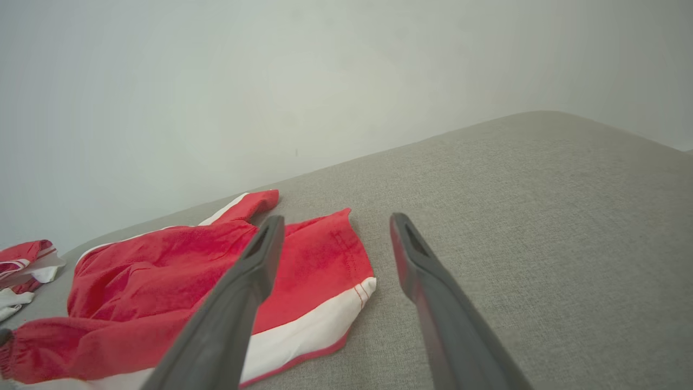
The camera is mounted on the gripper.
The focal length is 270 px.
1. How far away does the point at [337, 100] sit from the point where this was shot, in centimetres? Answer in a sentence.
The distance between the lens and the point at [337, 100] is 57.8 cm.
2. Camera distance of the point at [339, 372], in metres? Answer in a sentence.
Along the camera's viewing axis, the point at [339, 372] is 0.174 m out.
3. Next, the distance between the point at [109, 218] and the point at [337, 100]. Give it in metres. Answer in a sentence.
distance from the point at [109, 218] to the point at [337, 100] is roughly 0.735 m
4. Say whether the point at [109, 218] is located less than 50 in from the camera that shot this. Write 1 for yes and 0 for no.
1
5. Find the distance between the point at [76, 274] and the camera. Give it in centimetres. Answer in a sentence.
The distance between the lens and the point at [76, 274] is 29.6 cm.
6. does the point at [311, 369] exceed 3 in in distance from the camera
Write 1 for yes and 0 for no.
1
